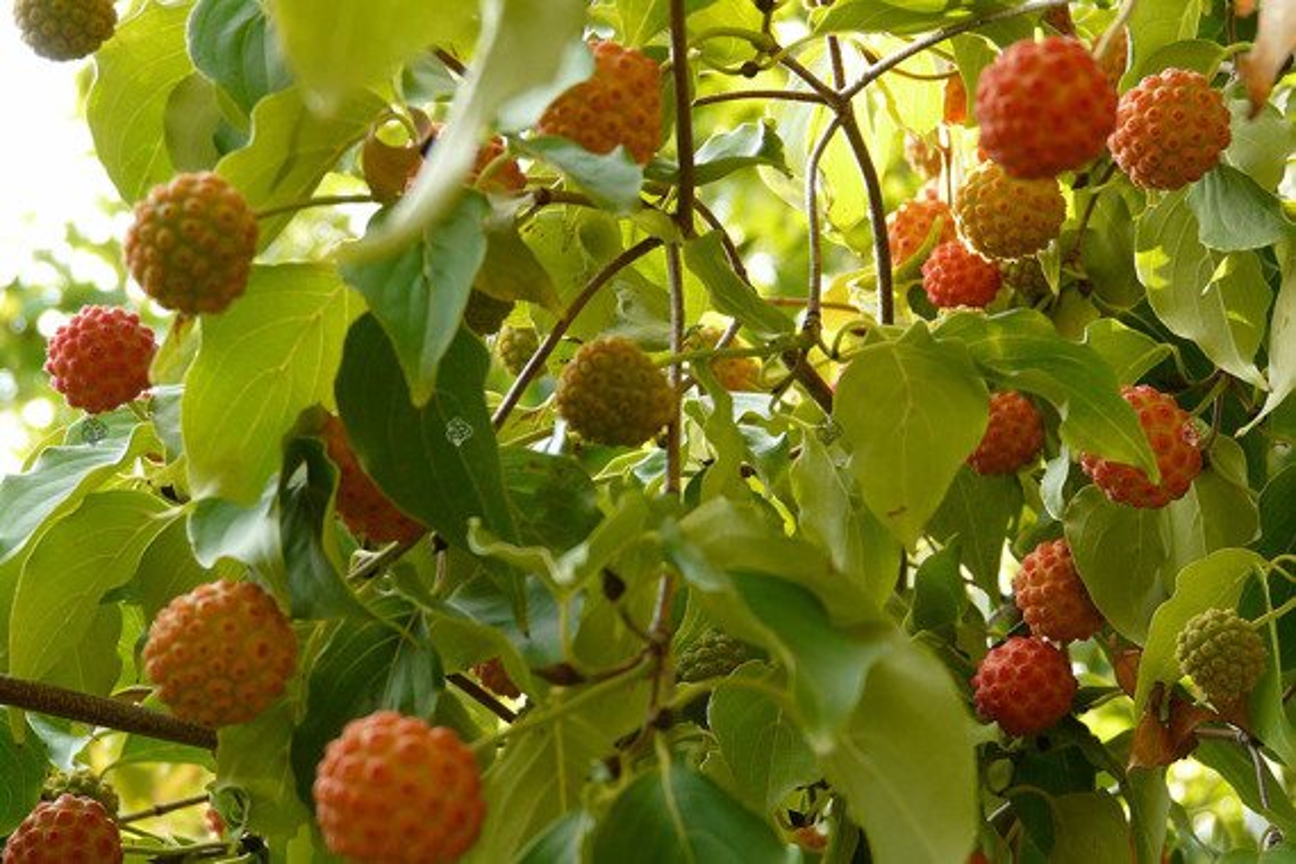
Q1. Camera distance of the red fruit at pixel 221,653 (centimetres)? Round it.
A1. 47

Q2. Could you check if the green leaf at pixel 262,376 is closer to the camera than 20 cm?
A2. No.

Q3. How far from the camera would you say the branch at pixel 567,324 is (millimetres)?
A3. 510

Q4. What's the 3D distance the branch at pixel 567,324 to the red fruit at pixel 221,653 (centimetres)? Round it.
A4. 8

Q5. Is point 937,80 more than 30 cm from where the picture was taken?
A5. Yes.

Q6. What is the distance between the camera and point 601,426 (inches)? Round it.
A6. 19

